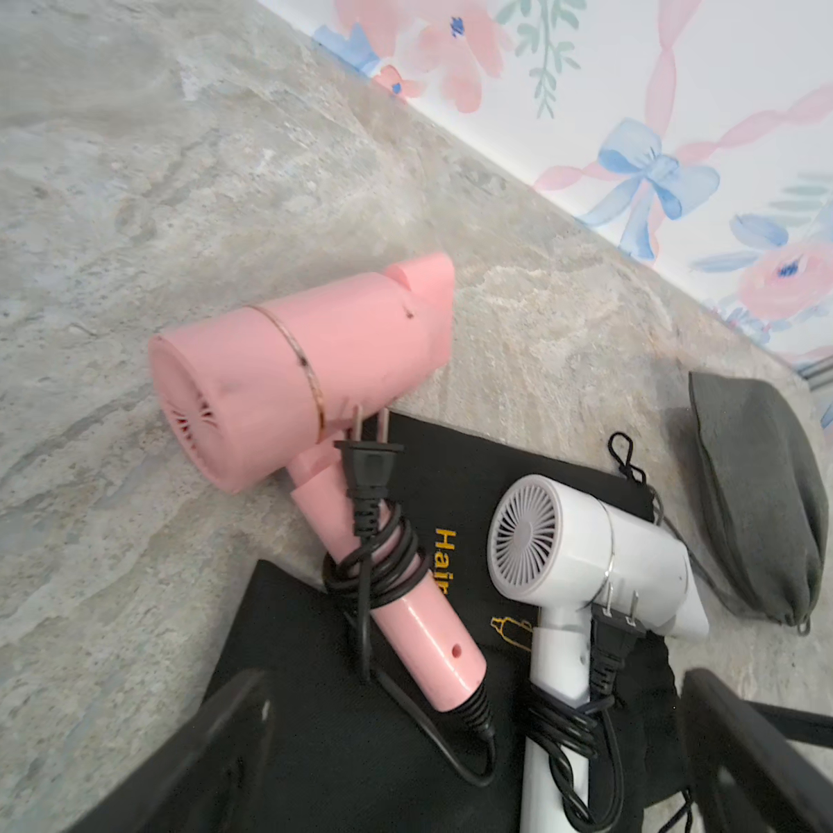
Starting from the centre of the picture, which direction leads away from the white hair dryer seen at <591, 554>, left or right? left
Is it true that the stuffed grey pouch seen at <759, 491> is anywhere but the left half of the image? yes
With x growing to the right, is centre_x minus the stuffed grey pouch seen at <759, 491>'s x less than zero? yes
If the lens is focused on the stuffed grey pouch seen at <759, 491>, should I tell the photographer to turn the focus nearer or farther to sharpen the white hair dryer seen at <591, 554>? nearer
In a 180-degree rotated copy of this photo, is the gripper to the left of the white hair dryer seen at <591, 554>? no
Moving straight from the camera at a steady speed, which of the stuffed grey pouch seen at <759, 491> or the pink hair dryer seen at <296, 369> would be reached sooner? the pink hair dryer
